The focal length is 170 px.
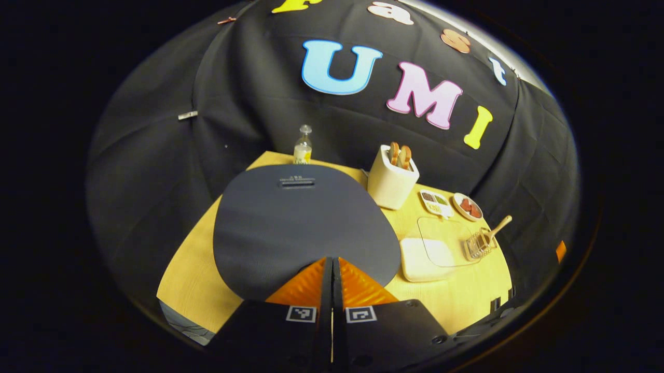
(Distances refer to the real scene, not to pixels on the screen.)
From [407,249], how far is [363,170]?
44.2 cm

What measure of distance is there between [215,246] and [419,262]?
412 mm

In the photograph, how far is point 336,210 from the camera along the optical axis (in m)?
0.19

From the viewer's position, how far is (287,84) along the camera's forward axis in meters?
0.53

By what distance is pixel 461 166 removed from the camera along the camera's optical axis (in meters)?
0.71

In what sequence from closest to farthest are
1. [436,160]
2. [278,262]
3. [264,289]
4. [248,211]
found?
[264,289], [278,262], [248,211], [436,160]

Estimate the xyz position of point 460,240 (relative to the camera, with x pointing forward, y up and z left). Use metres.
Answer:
(0.418, -0.198, -0.432)

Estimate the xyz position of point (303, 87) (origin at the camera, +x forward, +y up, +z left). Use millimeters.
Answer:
(542, 470, 124)

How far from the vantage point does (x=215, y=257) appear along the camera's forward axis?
0.375ft

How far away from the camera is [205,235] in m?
0.31

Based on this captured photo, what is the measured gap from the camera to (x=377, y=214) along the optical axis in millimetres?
196

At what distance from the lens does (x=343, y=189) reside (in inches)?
8.65

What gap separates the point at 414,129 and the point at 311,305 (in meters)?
0.79

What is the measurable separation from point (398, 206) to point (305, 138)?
1.369 feet

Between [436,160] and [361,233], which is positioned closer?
[361,233]

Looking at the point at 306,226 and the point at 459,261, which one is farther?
the point at 459,261

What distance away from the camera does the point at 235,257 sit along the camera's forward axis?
0.12 metres

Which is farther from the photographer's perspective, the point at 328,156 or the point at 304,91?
the point at 328,156

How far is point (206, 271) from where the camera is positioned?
23.2 cm

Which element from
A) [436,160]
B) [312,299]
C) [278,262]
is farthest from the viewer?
[436,160]

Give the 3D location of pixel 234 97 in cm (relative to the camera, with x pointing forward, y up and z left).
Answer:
(53.1, 46.7, 44.3)

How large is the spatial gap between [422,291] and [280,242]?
36.7 cm

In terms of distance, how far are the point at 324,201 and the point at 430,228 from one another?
39.7cm
